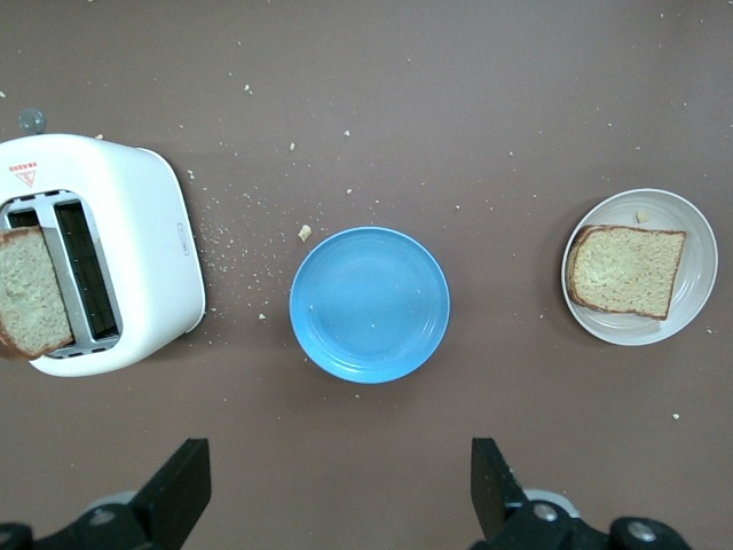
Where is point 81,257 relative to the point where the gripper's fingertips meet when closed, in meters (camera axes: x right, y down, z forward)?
(-0.264, -0.084, 0.254)

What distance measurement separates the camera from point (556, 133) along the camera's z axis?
1.779 ft

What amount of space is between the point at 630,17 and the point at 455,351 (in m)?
0.455

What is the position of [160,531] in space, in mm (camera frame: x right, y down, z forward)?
(-55, 66, 115)

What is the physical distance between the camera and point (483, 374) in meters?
0.587

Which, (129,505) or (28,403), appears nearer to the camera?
(129,505)

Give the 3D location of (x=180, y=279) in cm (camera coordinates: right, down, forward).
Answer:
(-20.8, -0.1, 48.4)

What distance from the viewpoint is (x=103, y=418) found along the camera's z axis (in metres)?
0.588

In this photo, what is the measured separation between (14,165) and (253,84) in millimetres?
261

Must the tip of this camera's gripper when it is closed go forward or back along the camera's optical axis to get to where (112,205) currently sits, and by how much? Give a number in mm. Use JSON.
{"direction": "forward", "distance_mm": 229}

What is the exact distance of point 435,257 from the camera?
0.564 m

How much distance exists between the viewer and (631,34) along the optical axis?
526mm

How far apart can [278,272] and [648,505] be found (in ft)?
1.996

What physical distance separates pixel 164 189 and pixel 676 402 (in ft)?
2.313

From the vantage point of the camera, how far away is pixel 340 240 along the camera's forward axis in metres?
0.540

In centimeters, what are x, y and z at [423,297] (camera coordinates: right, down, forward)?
(6.7, 2.2, 56.2)

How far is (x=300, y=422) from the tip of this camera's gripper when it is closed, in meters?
0.456

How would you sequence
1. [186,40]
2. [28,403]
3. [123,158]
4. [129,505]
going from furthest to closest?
[28,403] > [186,40] > [123,158] > [129,505]

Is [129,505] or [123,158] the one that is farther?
[123,158]

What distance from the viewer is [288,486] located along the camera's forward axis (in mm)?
608

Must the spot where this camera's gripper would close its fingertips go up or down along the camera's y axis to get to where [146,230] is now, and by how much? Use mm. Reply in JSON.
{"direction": "up", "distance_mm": 110}

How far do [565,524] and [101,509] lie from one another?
0.354 feet

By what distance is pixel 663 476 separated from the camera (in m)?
0.614

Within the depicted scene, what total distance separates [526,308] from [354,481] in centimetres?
33.0

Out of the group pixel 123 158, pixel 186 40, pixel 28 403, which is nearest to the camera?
pixel 123 158

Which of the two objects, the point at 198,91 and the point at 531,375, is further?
the point at 531,375

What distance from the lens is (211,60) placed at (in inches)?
20.53
